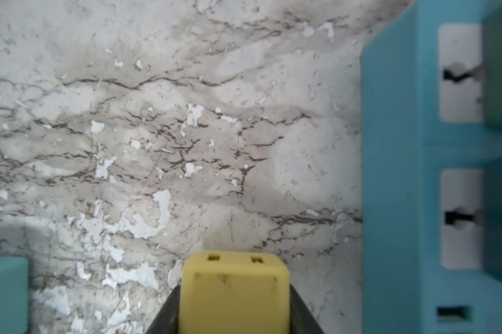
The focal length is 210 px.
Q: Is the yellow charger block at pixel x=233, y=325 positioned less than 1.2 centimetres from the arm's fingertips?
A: no
